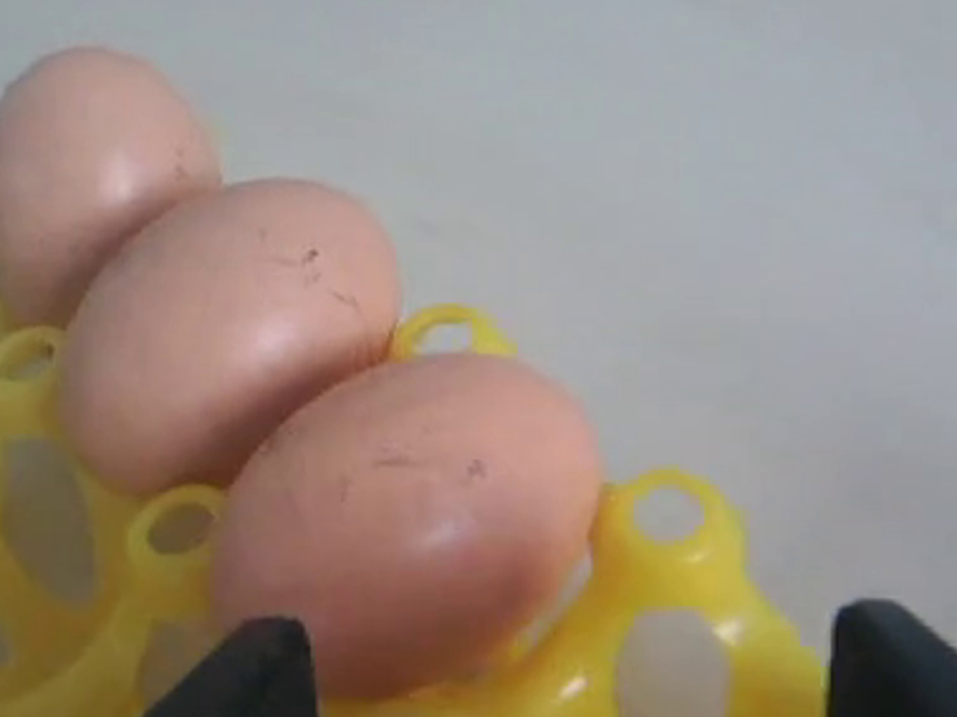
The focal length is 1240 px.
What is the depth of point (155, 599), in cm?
16.9
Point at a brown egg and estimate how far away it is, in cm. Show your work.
Pixel: (258, 291)
Opposite edges: (73, 446), (366, 210)
Size in the image = √((366 − 73)² + (446 − 210)²) = 376 px
Actual size ≈ 5.5 cm
Depth = focal length × actual size / size in the image = 1240 × 5.5 / 376 = 18.1 cm
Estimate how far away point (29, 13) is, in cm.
34.3
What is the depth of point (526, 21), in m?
0.318
